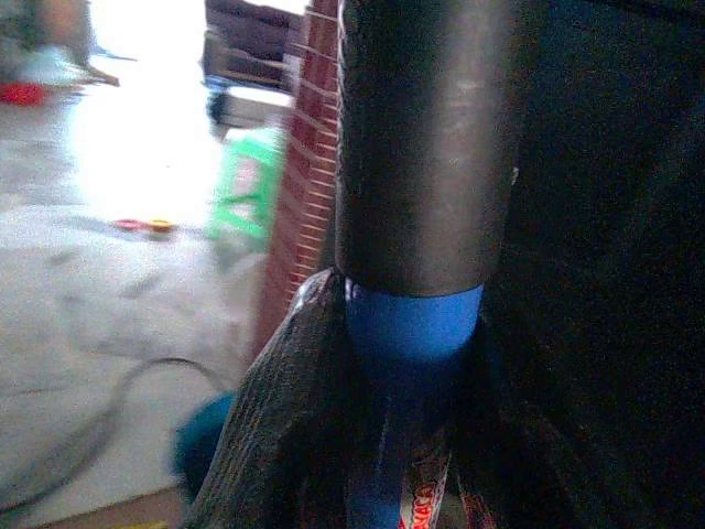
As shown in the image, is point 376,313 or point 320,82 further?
point 320,82

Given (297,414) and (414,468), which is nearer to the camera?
(297,414)

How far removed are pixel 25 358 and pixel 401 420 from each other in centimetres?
121.4

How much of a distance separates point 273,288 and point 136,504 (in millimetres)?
467

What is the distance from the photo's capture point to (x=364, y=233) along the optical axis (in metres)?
0.062

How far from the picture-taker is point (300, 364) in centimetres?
6.2

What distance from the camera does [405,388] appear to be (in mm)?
71

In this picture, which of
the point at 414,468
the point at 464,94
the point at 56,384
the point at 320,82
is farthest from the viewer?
the point at 56,384

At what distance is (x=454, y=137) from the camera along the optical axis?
58mm

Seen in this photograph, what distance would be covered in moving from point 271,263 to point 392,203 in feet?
2.749

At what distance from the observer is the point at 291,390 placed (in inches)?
2.36

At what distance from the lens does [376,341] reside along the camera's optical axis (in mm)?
65

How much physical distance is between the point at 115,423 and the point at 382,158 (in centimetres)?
107.0

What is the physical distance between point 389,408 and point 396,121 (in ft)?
0.144

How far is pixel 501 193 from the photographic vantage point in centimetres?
6.5

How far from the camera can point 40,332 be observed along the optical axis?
3.556 feet

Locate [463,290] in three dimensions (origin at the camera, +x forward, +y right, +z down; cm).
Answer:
(6.5, 1.6, 0.4)

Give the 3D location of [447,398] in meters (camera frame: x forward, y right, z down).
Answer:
(0.074, 0.016, 0.023)

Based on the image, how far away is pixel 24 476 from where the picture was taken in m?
0.823

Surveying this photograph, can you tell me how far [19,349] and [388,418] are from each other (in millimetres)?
1240

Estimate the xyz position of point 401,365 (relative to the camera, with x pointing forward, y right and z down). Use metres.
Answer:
(0.068, 0.007, 0.016)

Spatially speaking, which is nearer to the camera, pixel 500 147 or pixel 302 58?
pixel 500 147

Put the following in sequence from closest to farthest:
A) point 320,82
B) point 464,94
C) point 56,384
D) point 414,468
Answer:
point 464,94
point 414,468
point 320,82
point 56,384
